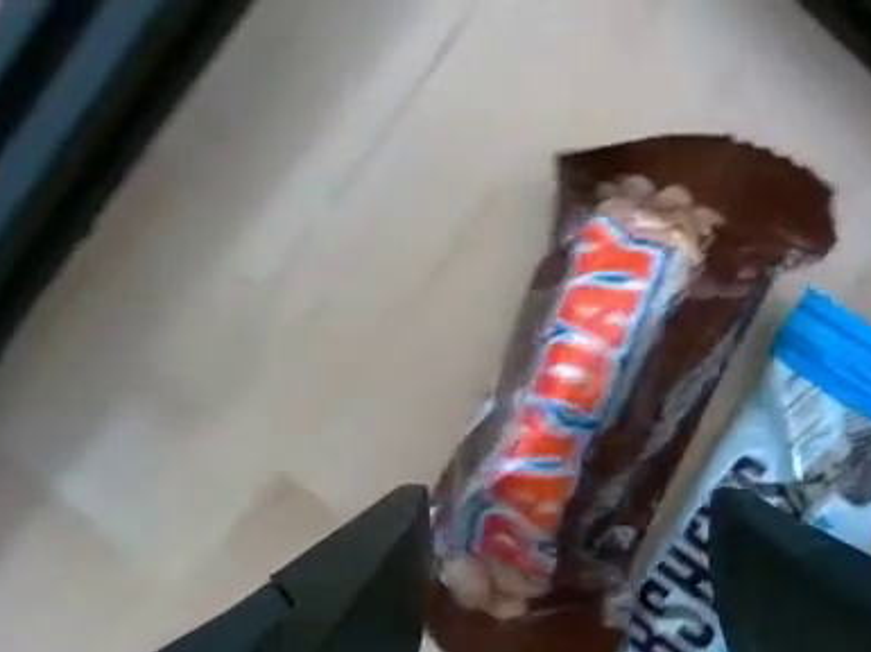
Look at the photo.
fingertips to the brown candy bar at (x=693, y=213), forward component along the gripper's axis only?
1.2 centimeters
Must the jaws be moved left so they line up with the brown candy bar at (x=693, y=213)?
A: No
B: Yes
A: No
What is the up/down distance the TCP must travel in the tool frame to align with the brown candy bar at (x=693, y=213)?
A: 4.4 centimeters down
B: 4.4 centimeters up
B: 4.4 centimeters up
